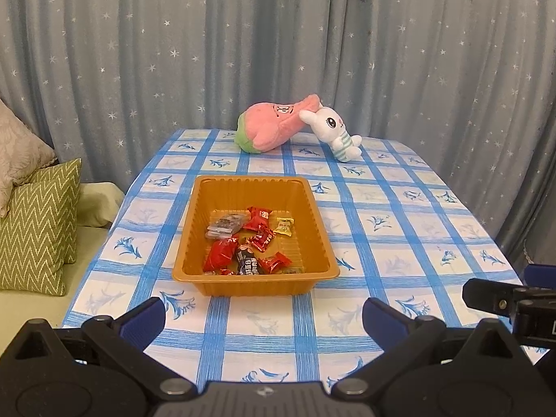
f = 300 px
(1) Can you estimate how wide the orange tray @ (217, 196) actually is? Measure in cm.
Solution: 21.5 cm
(2) What is the depth value of the orange tray @ (217, 196)? Measure in cm.
Solution: 58.3 cm
(3) Depth to the pink plush @ (266, 125), please. Measure in cm.
Solution: 75.0 cm
(4) how far away is the white rabbit plush @ (327, 125) from the camera in this shot
Measure in cm.
Solution: 73.4 cm
